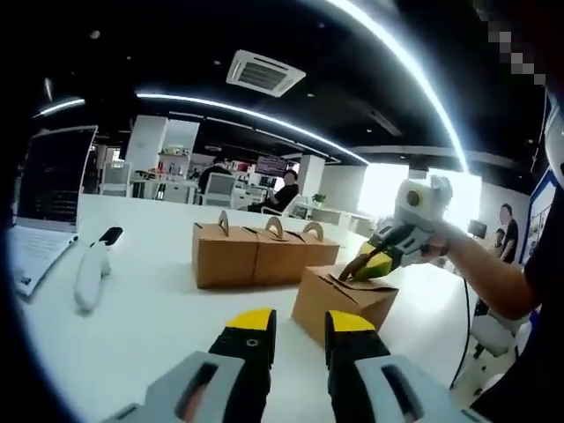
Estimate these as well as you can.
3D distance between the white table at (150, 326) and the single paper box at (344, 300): 0.22 m
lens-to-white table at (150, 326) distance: 0.14 m
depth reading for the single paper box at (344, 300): 0.18 m
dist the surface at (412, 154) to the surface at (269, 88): 3.64 m
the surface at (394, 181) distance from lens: 4.42 m
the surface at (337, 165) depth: 5.70 m
